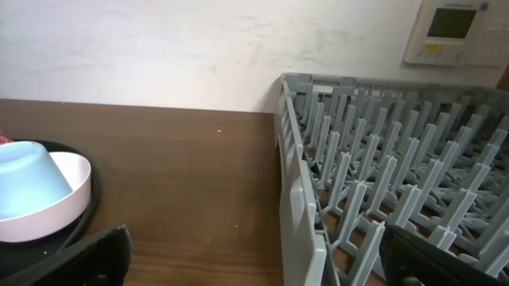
Input: Gripper stays still; the white bowl at (27, 227) moves. Left or right in the image to align?
Output: right
Input: With fingertips that can travel 0.13 m in a straight line, would the gripper fail to reach the light-blue cup?
Output: yes
